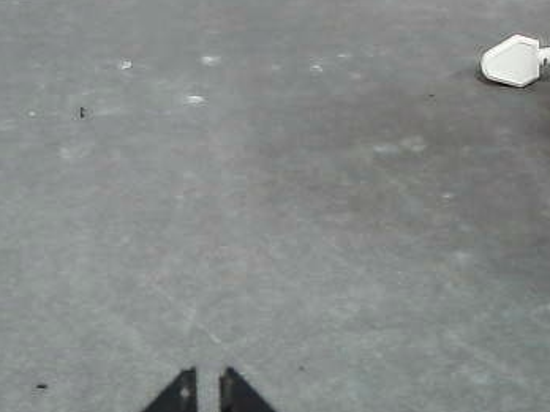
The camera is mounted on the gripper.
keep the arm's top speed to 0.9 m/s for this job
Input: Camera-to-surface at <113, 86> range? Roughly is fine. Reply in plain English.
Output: It's 51 cm away.
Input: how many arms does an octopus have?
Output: eight
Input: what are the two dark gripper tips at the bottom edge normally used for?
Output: grasping and holding things
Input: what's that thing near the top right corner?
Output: it's a white object with angled edges and a narrower part running off the right edge, but i can't tell exactly what it is.
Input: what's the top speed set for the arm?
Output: 0.9 m/s
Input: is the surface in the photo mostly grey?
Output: yes, mostly grey
